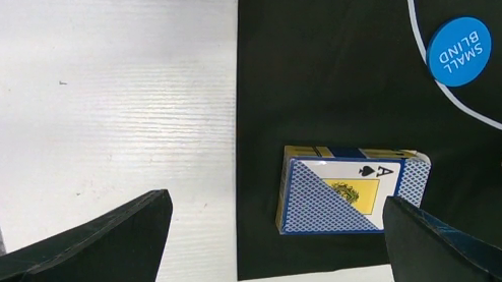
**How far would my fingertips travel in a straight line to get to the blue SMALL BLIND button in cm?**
Roughly 21.5 centimetres.

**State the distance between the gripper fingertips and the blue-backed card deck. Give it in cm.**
The blue-backed card deck is 16.8 centimetres away.

